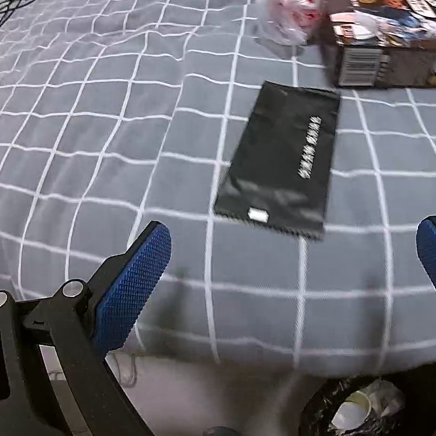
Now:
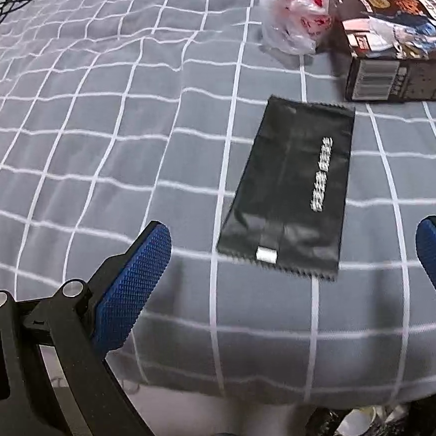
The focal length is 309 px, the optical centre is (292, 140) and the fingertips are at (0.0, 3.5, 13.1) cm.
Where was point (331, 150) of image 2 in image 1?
[319, 127]
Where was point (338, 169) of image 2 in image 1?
[325, 143]
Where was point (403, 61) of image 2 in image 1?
[385, 48]
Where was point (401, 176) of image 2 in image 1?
[384, 152]
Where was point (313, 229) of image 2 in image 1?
[301, 193]
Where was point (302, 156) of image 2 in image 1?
[292, 132]
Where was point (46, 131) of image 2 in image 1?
[56, 114]
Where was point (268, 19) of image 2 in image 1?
[263, 15]
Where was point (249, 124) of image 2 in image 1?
[244, 105]
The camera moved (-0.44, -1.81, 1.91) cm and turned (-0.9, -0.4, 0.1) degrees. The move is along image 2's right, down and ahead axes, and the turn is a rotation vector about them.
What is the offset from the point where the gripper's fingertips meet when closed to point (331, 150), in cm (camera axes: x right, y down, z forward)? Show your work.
Match in image 1: (319, 127)
Lens distortion: small
Without the rotation = (319, 127) rotated by (0.9, 0.4, -0.1) degrees = (321, 122)
Shift in y = 122 - 150 = -28 px
Pixels from centre = 122 - 140 = -18 px
Depth = (focal length * move down - pixels from centre * move ahead) / shift = (309 * (-1.81) - (-18) * 1.91) / (-28) = (-559.29 - (-34.38)) / (-28) = -524.91 / (-28) = 18.7 cm
Right of the camera = (x - centre x) * depth / focal length = (331 - 292) * 18.7 / 309 = 2.4 cm
Down from the camera = (y - centre y) * depth / focal length = (150 - 140) * 18.7 / 309 = 0.6 cm
From the fingertips = (right, down, depth) - fingertips = (2.4, 0.6, 18.7) - (0.0, 3.5, 13.1) = (2.4, -2.9, 5.6) cm
Between the fingers? no
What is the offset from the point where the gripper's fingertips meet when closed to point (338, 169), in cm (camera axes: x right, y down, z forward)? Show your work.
Match in image 1: (325, 143)
Lens distortion: small
Without the rotation = (325, 143) rotated by (0.9, 0.4, -0.1) degrees = (327, 138)
Shift in y = 138 - 169 = -31 px
Pixels from centre = 138 - 140 = -2 px
Depth = (focal length * move down - pixels from centre * move ahead) / shift = (309 * (-1.81) - (-2) * 1.91) / (-31) = (-559.29 - (-3.82)) / (-31) = -555.47 / (-31) = 17.9 cm
Right of the camera = (x - centre x) * depth / focal length = (338 - 292) * 17.9 / 309 = 2.7 cm
Down from the camera = (y - centre y) * depth / focal length = (169 - 140) * 17.9 / 309 = 1.7 cm
From the fingertips = (right, down, depth) - fingertips = (2.7, 1.7, 17.9) - (0.0, 3.5, 13.1) = (2.7, -1.8, 4.8) cm
Between the fingers? no
